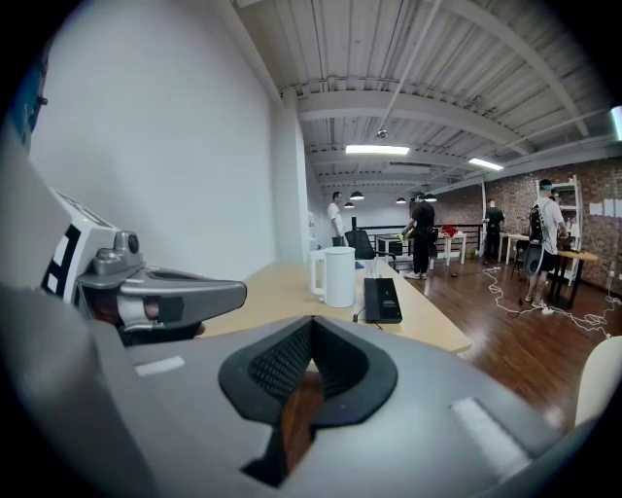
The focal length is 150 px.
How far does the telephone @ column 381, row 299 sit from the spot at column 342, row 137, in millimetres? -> Around 3394 mm, point to point.
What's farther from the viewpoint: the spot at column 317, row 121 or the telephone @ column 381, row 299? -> Looks like the spot at column 317, row 121.
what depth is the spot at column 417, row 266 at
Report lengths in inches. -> It's 96 in away.
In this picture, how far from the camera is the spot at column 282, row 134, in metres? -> The camera is 1.45 m from the spot at column 282, row 134.
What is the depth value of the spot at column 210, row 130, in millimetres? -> About 572 mm from the camera.
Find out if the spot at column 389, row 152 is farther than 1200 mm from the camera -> Yes.
